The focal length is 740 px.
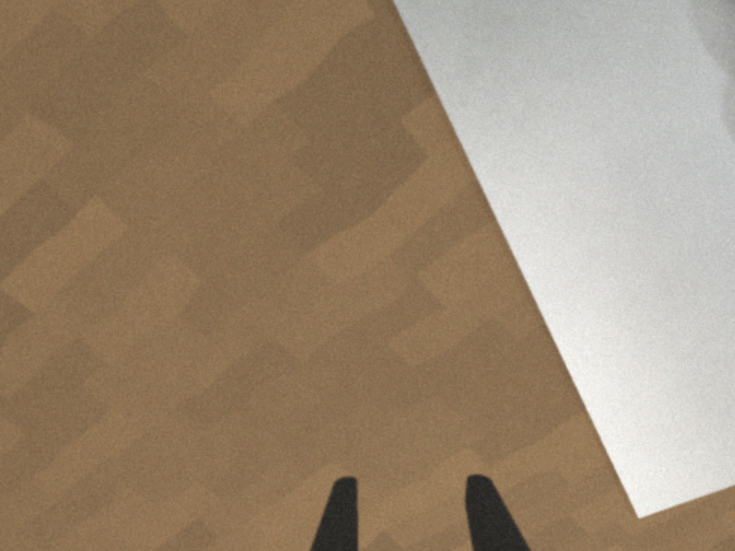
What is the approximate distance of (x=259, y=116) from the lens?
0.207 meters

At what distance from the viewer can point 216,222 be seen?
0.734 ft

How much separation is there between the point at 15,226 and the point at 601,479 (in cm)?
22.9

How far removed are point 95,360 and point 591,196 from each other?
17.0 cm

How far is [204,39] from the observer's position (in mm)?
195

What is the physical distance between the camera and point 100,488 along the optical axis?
0.281m

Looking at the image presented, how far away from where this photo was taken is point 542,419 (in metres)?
0.271

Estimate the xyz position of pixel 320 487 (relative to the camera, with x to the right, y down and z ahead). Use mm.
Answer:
(-18, 82, 285)

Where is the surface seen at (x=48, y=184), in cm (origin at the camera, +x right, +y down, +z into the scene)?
(-9.3, -2.7, 21.5)

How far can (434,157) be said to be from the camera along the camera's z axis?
216 mm

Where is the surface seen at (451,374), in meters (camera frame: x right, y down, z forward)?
(0.029, 0.034, 0.258)

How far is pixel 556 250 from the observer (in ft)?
0.761

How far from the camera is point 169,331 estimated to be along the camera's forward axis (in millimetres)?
244

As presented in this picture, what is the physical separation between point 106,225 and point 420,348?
0.359ft

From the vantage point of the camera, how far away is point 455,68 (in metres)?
0.201
